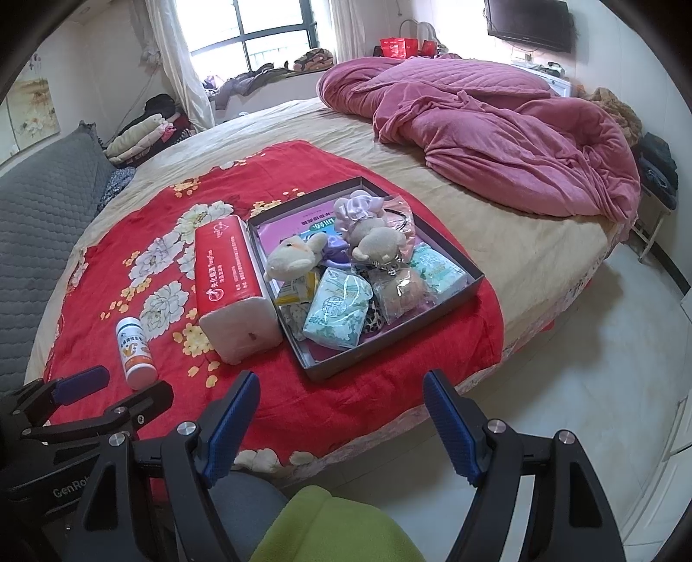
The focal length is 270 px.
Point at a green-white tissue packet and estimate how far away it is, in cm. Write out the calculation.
Pixel: (337, 311)
Edges: (326, 347), (351, 273)
Size in the image = √((351 − 326)² + (347 − 273)²) = 78 px
Actual size ≈ 8.0 cm
Distance = focal length × actual size / size in the image = 270 × 8.0 / 78 = 27.7 cm
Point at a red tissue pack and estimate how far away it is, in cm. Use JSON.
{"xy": [229, 268], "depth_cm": 26.3}
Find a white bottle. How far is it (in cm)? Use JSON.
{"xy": [134, 346], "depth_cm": 27.4}
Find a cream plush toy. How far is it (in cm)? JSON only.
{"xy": [294, 255], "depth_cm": 24.4}
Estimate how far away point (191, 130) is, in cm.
171.4
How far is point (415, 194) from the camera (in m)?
0.45
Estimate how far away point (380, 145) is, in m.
0.67
